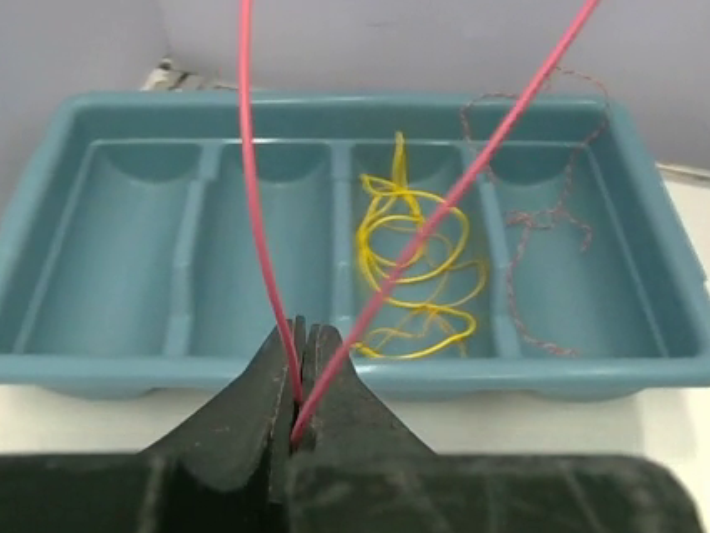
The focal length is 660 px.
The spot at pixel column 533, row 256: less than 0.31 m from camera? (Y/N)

N

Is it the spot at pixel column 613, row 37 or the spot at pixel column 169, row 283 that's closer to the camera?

The spot at pixel column 169, row 283

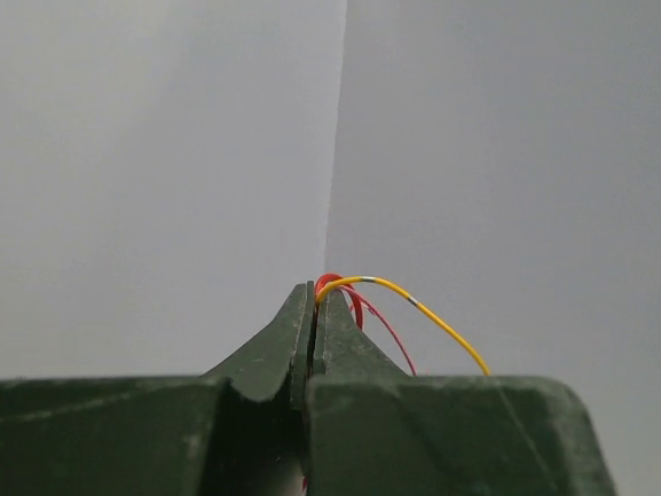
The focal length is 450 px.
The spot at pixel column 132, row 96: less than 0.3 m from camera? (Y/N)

N

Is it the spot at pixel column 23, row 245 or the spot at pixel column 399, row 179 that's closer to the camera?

The spot at pixel column 23, row 245

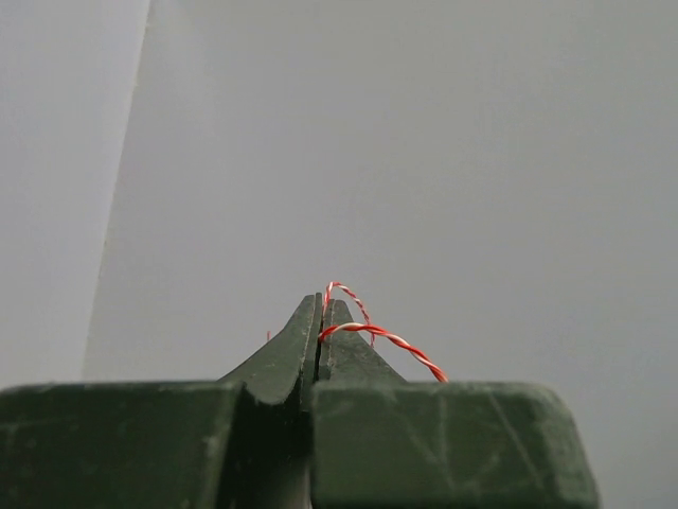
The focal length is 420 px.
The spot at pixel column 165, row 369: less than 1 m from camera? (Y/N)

Y

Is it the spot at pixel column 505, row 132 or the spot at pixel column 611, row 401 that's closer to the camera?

The spot at pixel column 505, row 132

